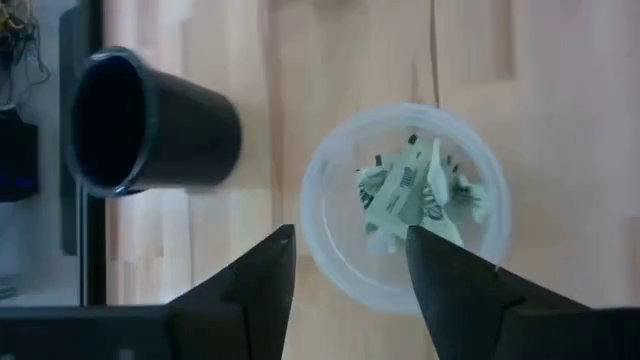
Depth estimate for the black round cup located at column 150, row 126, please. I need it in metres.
Around 0.196 m.

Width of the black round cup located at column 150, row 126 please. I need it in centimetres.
My estimate is 8.1 cm.

